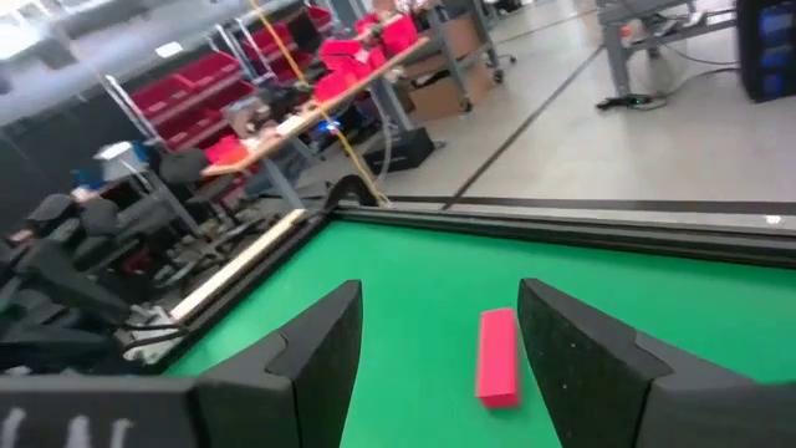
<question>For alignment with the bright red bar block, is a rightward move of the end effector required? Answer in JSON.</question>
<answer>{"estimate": true}</answer>
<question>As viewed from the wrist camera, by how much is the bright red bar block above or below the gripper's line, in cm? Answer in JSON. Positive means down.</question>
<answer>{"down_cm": 13.4}</answer>
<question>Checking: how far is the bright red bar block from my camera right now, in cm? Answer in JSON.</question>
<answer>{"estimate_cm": 27.3}</answer>
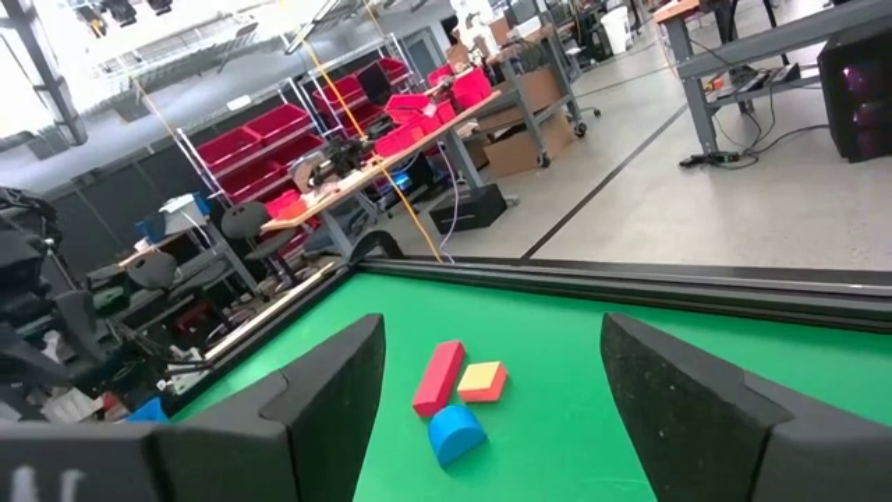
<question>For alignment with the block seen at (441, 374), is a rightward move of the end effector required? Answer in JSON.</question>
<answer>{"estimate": false}</answer>
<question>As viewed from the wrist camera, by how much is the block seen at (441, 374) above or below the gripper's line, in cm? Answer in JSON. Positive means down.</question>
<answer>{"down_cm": 17.5}</answer>
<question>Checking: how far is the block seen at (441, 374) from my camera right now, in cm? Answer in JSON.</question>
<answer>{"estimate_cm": 38.4}</answer>
